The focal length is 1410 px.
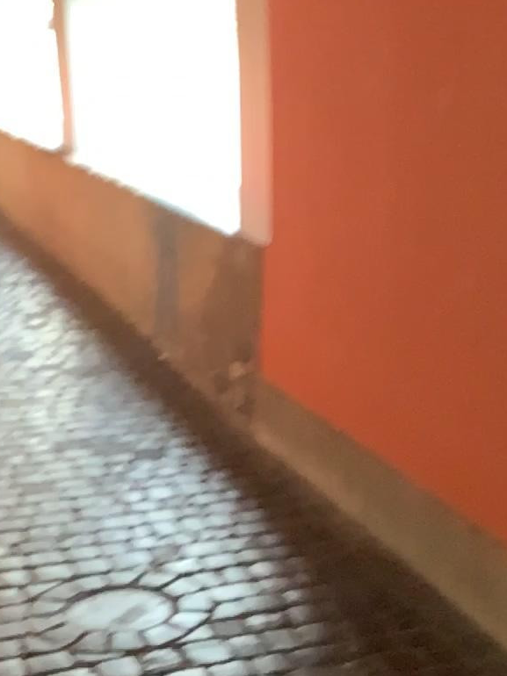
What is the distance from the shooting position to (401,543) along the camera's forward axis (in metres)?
3.56

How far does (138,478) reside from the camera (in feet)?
13.7

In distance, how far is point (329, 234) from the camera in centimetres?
398

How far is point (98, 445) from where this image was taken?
4490 mm

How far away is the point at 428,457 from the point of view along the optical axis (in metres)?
3.48
